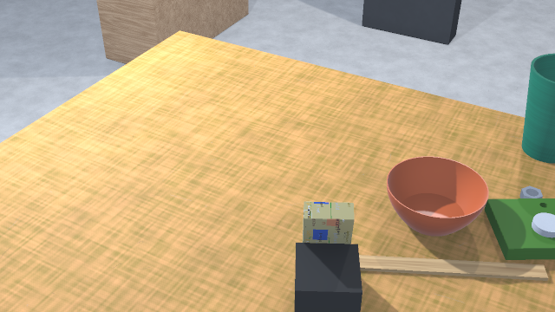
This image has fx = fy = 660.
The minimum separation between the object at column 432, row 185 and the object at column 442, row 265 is 27 mm.
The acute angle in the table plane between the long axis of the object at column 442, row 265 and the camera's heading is 86 deg.
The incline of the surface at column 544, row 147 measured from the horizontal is 83 deg.
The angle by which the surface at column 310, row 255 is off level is 0 deg.
